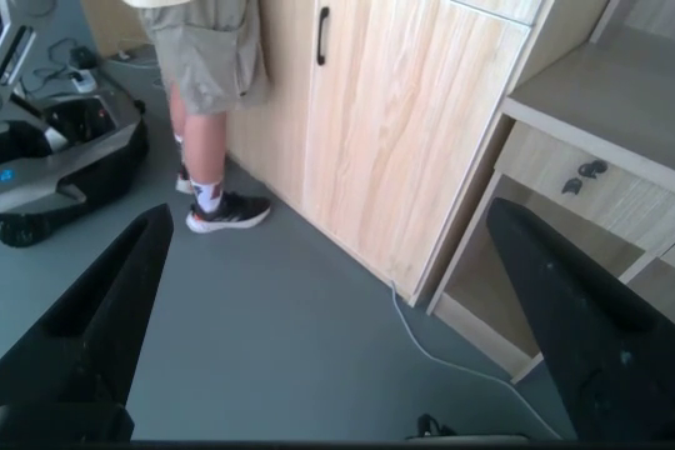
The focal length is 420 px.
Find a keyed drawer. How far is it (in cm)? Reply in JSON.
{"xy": [619, 200], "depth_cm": 63.5}
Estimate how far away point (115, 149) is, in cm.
127.9
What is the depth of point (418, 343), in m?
1.073
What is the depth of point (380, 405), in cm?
97.0
